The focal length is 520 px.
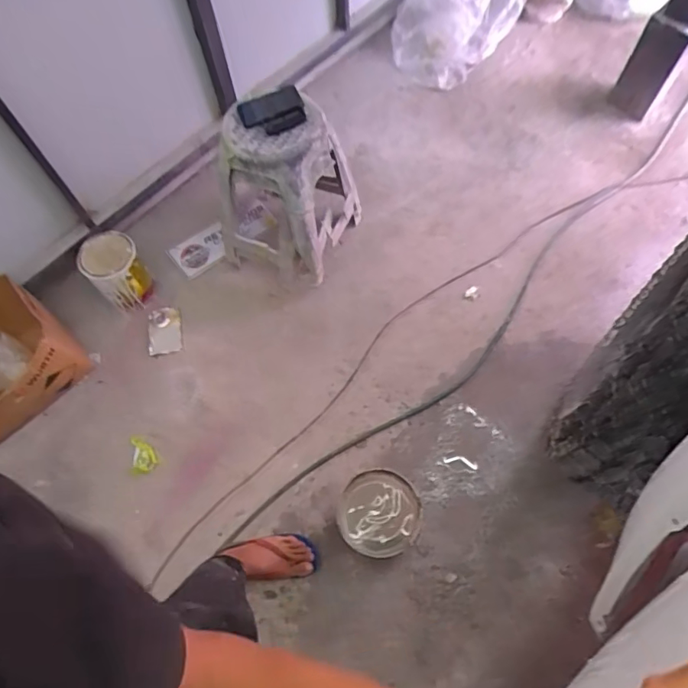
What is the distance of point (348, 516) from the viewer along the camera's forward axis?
138.0 centimetres

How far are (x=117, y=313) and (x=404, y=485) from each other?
3.623 feet

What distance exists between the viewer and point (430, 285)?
1.756 meters

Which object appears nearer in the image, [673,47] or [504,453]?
[504,453]

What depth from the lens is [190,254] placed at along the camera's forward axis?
1.843m

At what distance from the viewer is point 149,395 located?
1.620 metres

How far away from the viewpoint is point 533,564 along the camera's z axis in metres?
1.357

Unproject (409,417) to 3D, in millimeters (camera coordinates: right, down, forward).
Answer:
(196, 221, 1550)

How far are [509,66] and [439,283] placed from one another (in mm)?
1061

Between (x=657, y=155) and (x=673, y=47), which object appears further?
(x=657, y=155)

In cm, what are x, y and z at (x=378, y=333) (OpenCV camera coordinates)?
(11.2, -3.3, 167.1)

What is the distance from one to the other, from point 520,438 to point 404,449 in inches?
13.06

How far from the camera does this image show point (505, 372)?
5.329 feet

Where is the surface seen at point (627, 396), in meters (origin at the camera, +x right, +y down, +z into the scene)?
(0.482, 0.089, 0.879)

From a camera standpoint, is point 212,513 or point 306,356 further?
point 306,356

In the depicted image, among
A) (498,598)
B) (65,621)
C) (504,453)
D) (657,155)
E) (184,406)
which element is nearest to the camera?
(65,621)

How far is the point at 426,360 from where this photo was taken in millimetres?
1637

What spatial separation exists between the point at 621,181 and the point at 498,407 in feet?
3.299

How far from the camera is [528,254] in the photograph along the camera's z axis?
177.9cm

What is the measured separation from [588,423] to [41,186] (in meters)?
1.470

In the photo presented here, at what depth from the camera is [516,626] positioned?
1295 mm

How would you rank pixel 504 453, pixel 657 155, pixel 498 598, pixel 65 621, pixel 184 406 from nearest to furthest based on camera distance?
pixel 65 621 → pixel 498 598 → pixel 504 453 → pixel 184 406 → pixel 657 155

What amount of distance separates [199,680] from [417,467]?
1.165m
